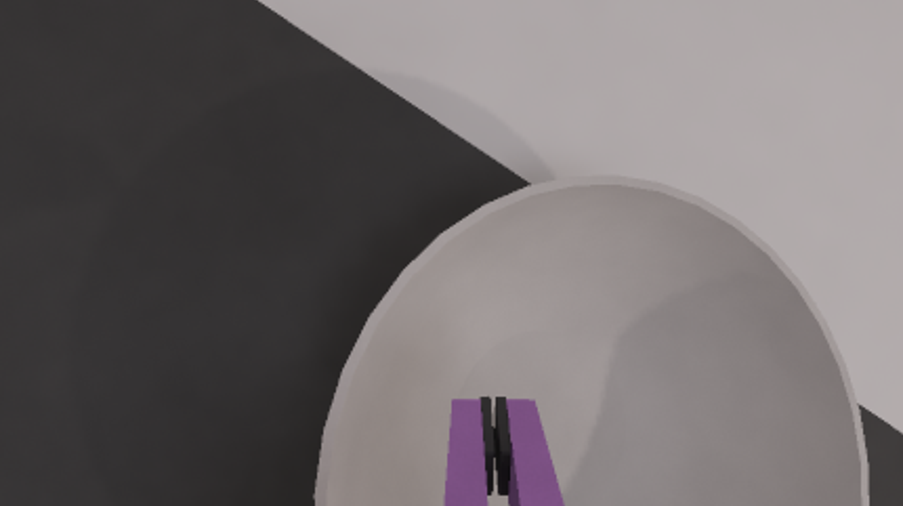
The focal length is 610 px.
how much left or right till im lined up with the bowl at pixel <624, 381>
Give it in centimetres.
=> right by 6.1 centimetres
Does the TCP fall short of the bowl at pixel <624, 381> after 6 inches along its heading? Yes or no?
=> no
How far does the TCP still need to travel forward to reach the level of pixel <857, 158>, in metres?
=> 0.176 metres
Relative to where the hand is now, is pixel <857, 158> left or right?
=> right
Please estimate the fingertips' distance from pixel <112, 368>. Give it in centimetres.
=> 13.9 centimetres
